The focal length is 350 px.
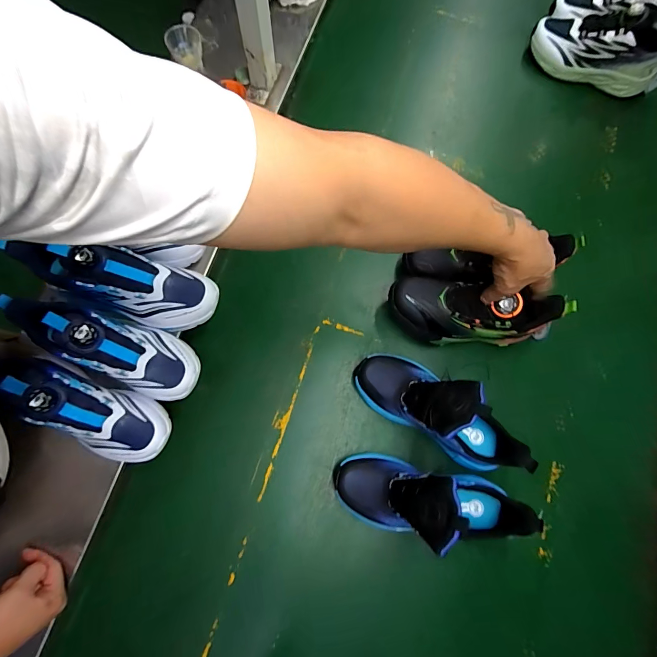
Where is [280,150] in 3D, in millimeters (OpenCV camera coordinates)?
(-28, -106, 214)

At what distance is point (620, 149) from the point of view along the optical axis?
721mm

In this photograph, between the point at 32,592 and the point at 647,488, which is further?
the point at 647,488

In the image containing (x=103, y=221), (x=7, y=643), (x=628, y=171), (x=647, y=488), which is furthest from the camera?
(x=628, y=171)

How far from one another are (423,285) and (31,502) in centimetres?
68.5

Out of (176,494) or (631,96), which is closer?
(176,494)

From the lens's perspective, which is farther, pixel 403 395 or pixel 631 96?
pixel 631 96

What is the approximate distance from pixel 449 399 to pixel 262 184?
0.35 meters

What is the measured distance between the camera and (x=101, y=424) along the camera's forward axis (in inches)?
18.05

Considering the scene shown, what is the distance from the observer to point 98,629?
0.48m

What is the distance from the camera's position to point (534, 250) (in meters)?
0.40

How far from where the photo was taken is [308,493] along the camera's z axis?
0.54 meters

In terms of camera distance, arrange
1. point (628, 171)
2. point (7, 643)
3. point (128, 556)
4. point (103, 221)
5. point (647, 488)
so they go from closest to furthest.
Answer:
point (103, 221) → point (7, 643) → point (128, 556) → point (647, 488) → point (628, 171)

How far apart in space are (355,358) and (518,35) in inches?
30.29

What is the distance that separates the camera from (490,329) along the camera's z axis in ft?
1.73

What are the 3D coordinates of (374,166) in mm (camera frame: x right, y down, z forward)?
(32, -111, 247)

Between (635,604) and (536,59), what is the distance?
0.98 m

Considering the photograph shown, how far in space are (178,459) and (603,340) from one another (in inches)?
28.71

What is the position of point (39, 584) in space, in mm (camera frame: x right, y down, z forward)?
(-367, 325, 439)

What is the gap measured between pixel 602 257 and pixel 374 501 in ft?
1.93

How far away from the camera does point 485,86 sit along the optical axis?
740 mm

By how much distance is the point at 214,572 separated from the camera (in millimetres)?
502

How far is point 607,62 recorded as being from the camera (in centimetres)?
70.1
